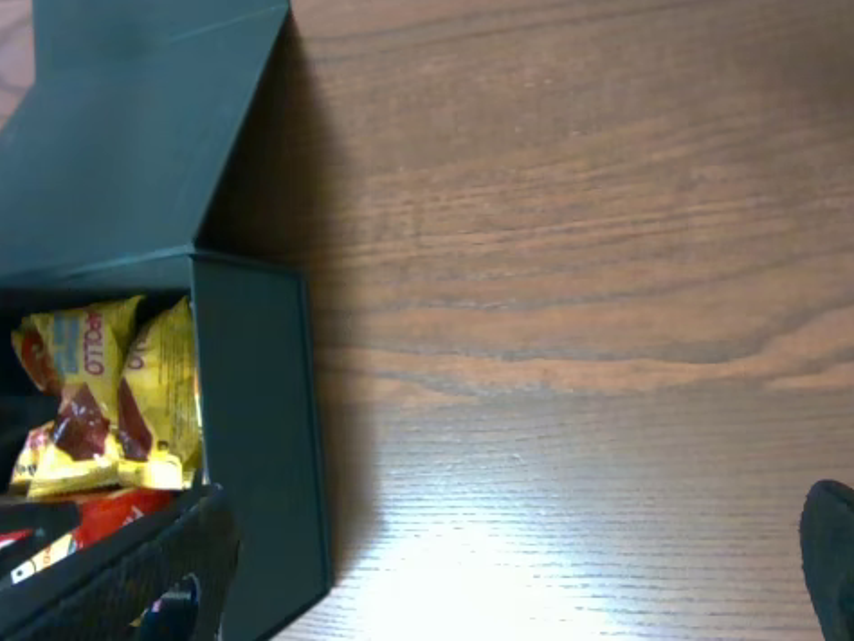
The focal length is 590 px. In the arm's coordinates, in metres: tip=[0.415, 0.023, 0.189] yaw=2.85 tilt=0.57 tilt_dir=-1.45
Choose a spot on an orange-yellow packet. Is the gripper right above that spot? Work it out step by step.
Orange-yellow packet: at (76, 341)
Going straight down, the gripper lands at: (614, 421)
Error right in the picture ≈ -0.284 m
Error up in the picture ≈ 0.040 m
Picture right, in the arm's axes = (cos(yaw), sin(yaw)) = (cos(2.85), sin(2.85)) = (-0.958, 0.287)
Picture up, in the arm's axes = (-sin(yaw), cos(yaw)) = (-0.287, -0.958)
Move = error right × picture right + error up × picture up = -0.284 × (-0.958, 0.287) + 0.040 × (-0.287, -0.958) = (0.261, -0.120) m
New position = tip + move = (0.415, 0.023) + (0.261, -0.120) = (0.676, -0.097) m
Length of the move = √(0.261² + (-0.120)²) = 0.287 m
Lined up (within 0.02 m)? 0.287 ≥ 0.02, so no
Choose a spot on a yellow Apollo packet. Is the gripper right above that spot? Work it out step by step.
Yellow Apollo packet: at (161, 427)
Going straight down, the gripper lands at: (614, 421)
Error right in the picture ≈ -0.235 m
Error up in the picture ≈ -0.007 m
Picture right, in the arm's axes = (cos(yaw), sin(yaw)) = (cos(2.85), sin(2.85)) = (-0.958, 0.287)
Picture up, in the arm's axes = (-sin(yaw), cos(yaw)) = (-0.287, -0.958)
Move = error right × picture right + error up × picture up = -0.235 × (-0.958, 0.287) + (-0.007) × (-0.287, -0.958) = (0.227, -0.061) m
New position = tip + move = (0.415, 0.023) + (0.227, -0.061) = (0.642, -0.038) m
Length of the move = √(0.227² + (-0.061)²) = 0.235 m
Lined up (within 0.02 m)? 0.235 ≥ 0.02, so no
